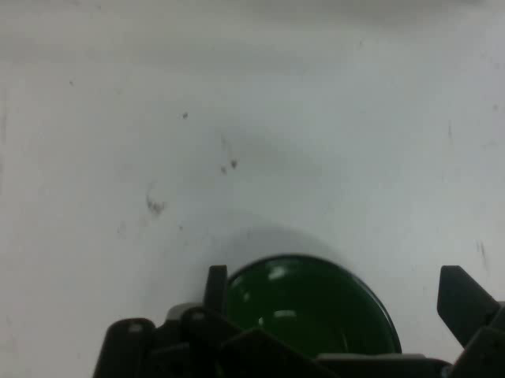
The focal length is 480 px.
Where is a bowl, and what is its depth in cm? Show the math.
Pixel: (308, 302)
Edges: (235, 274), (399, 341)
Size in pixels = √((399 - 235)² + (341 - 274)²) = 177 px
Physical size ≈ 13.5 cm
Depth = focal length × physical size / size in pixels = 480 × 13.5 / 177 = 36.6 cm
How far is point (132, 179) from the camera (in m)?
0.436
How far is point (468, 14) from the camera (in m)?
0.488
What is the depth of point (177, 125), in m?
0.452
